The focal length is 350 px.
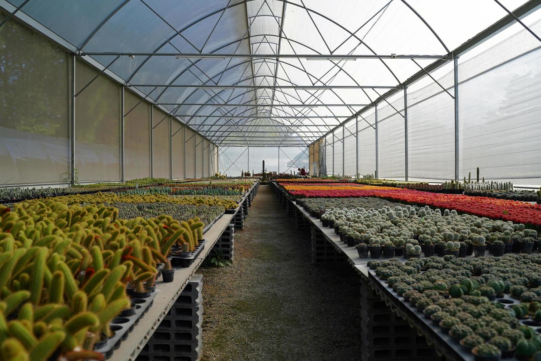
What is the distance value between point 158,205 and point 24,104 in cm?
585

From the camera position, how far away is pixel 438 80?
1194 cm

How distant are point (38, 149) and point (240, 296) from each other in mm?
8021

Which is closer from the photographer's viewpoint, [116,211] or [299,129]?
[116,211]

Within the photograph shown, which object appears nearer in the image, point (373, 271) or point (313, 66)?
point (373, 271)

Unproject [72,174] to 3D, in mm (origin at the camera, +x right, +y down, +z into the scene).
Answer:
(-6023, -174, 10656)

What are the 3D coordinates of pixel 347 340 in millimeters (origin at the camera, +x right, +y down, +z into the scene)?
(672, 1396, 3049)

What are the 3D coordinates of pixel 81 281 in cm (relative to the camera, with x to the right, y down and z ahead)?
(-78, 42, 145)

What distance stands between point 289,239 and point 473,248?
15.4 ft

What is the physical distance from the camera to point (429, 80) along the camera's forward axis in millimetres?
12562

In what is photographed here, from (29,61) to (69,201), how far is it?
18.0 ft

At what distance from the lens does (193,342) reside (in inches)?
101

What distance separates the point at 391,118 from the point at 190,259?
15.4 m

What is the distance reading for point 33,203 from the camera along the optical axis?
14.3 ft

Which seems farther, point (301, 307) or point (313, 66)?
point (313, 66)

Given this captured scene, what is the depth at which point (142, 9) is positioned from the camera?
10352 millimetres

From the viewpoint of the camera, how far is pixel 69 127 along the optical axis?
10.6 meters

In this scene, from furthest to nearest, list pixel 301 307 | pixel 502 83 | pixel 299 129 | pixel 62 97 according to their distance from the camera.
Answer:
pixel 299 129, pixel 62 97, pixel 502 83, pixel 301 307

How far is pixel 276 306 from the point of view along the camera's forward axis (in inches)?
150

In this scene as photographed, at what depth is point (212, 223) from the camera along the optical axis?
13.5 feet

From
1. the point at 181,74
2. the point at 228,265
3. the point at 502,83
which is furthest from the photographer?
the point at 181,74

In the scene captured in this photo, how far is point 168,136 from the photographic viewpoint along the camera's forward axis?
22.0 metres

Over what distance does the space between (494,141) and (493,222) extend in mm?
6307
